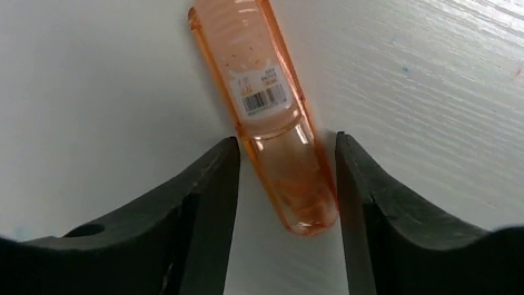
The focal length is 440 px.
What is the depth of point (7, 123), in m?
0.156
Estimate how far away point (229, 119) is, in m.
0.152
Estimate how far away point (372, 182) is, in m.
0.102
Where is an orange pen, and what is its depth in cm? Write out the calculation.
Pixel: (231, 20)
Opposite edges: (215, 81), (286, 49)
Apparent size = sqrt((286 - 215)^2 + (81 - 49)^2) = 78 px
Physical size ≈ 2.5 cm
Distance = focal length * physical size / apparent size = 440 * 2.5 / 78 = 14.1 cm
